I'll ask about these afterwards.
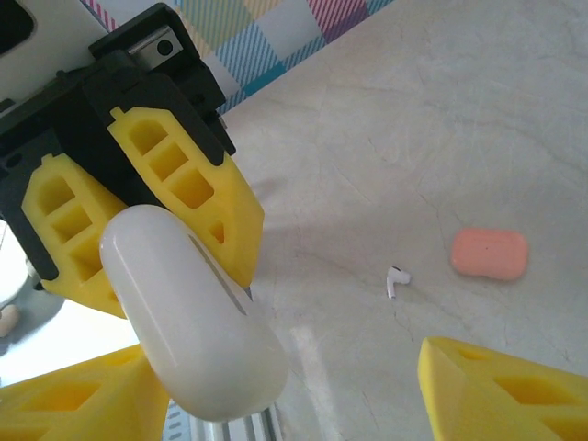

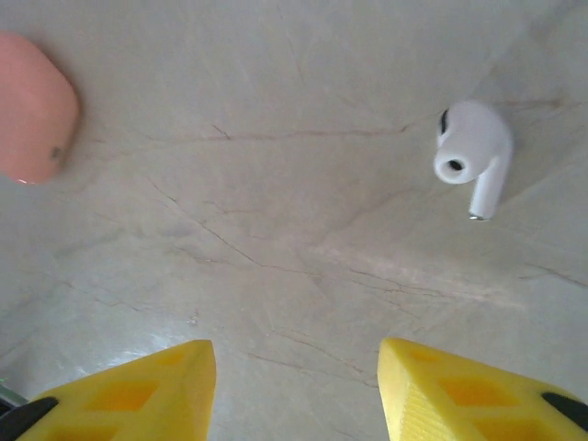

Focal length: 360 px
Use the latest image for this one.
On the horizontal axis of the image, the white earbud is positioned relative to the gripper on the right.
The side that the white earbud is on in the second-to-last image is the right.
